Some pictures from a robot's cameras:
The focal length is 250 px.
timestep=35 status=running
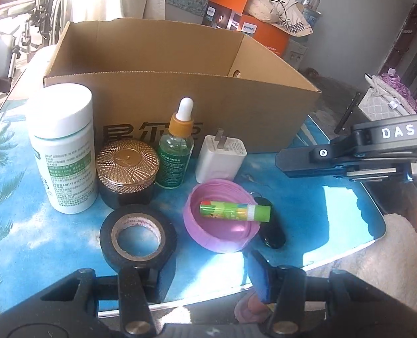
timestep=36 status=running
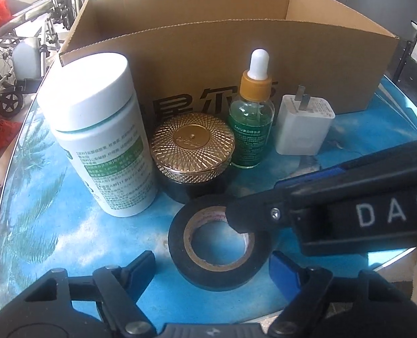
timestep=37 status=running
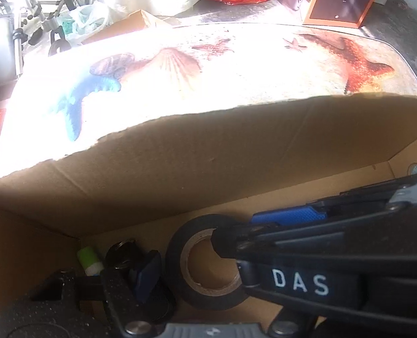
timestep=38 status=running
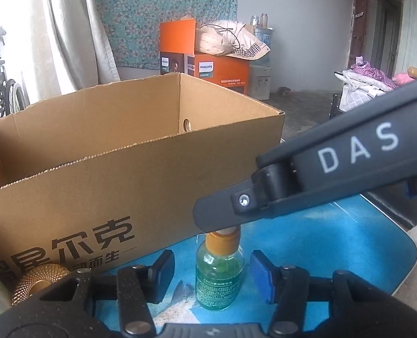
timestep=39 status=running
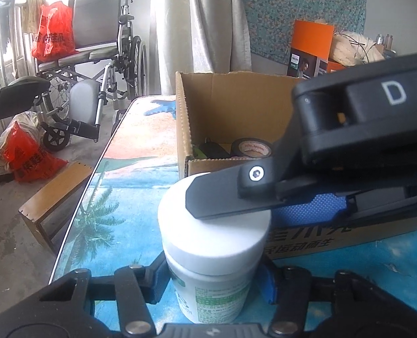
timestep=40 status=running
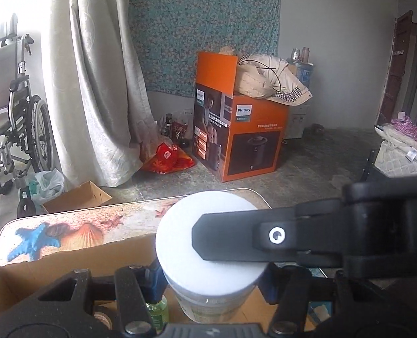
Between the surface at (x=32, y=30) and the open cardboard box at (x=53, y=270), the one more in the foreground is the open cardboard box at (x=53, y=270).
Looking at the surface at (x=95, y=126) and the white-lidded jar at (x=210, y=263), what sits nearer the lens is the white-lidded jar at (x=210, y=263).
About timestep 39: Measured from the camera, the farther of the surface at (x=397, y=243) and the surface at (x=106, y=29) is the surface at (x=106, y=29).
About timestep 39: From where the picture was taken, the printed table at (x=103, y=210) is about 25 centimeters away.
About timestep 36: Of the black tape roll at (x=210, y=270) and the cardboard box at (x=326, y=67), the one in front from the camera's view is the black tape roll.
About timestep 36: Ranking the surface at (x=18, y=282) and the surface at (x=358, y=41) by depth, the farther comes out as the surface at (x=358, y=41).
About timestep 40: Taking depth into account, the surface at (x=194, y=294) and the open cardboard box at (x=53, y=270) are 24 centimeters apart.
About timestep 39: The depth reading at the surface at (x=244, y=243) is 9 centimeters.
